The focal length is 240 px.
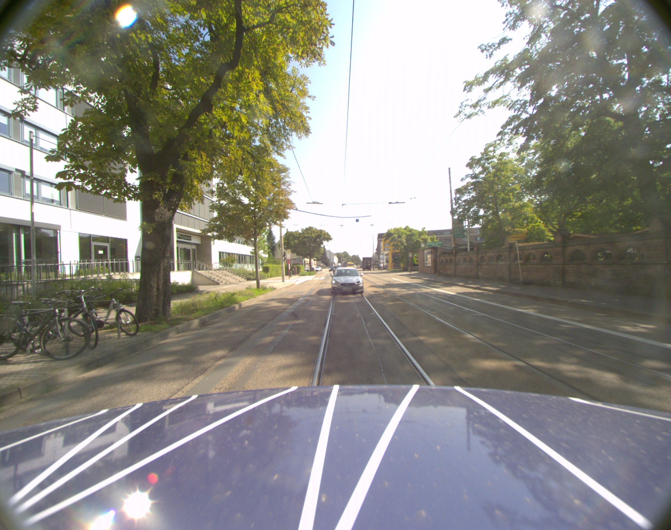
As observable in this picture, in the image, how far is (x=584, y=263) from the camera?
10398 mm

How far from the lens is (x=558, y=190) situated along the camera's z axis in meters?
13.1

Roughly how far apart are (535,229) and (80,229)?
3230 centimetres

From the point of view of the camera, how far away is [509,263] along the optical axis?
14.7 meters

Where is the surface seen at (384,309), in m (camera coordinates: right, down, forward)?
(1.75, 1.53, 8.61)

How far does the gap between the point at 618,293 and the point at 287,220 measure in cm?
1715

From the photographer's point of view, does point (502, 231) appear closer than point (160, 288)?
No

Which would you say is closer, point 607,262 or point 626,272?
point 626,272

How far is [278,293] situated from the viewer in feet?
52.6

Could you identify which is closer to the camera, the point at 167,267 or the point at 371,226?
the point at 167,267

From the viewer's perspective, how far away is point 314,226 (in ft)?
155

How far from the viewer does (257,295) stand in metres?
13.4

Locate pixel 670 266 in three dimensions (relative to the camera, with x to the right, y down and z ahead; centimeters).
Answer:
(1076, -2, 759)

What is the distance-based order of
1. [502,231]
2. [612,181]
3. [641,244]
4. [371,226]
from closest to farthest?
[641,244], [612,181], [502,231], [371,226]

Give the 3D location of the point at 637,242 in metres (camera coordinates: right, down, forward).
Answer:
(10.80, -0.90, 8.47)

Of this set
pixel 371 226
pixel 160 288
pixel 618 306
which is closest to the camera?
pixel 160 288

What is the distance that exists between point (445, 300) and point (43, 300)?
15.2m

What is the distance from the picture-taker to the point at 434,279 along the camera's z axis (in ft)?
72.1

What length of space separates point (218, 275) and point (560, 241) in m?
25.7

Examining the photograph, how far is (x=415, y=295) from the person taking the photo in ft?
39.2

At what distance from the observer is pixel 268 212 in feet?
46.5

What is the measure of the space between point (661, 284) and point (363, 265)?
5964 cm

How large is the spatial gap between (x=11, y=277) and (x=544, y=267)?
25.9m
